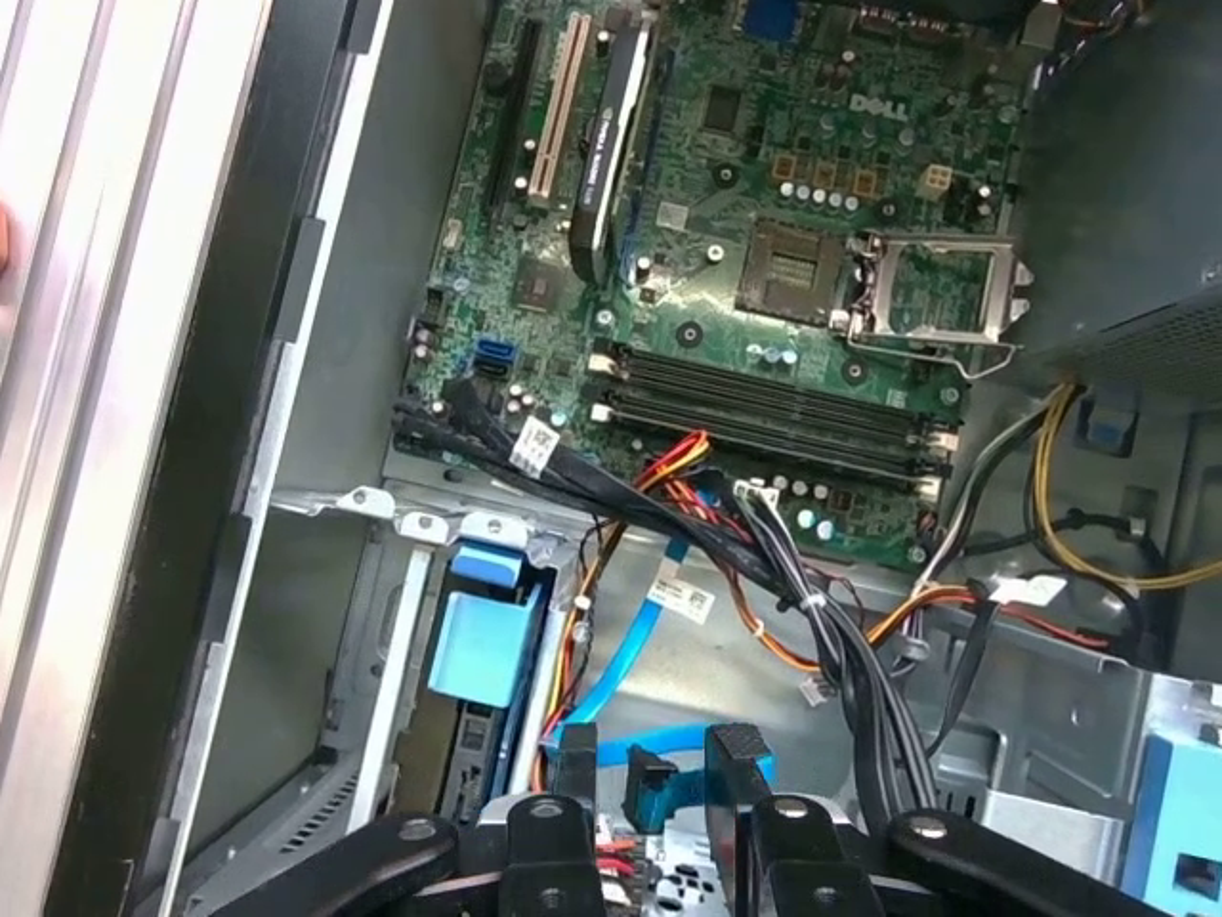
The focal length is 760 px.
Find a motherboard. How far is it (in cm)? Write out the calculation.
Position in the image: (728, 211)
Edges: (456, 174), (1010, 320)
Size in the image = sqrt((1010 - 456)^2 + (320 - 174)^2) = 573 px
True size ≈ 25.0 cm
Distance from the camera = focal length * true size / size in the image = 760 * 25.0 / 573 = 33.2 cm
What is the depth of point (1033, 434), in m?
0.333
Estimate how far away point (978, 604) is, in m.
0.271
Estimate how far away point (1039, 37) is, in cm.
31.7
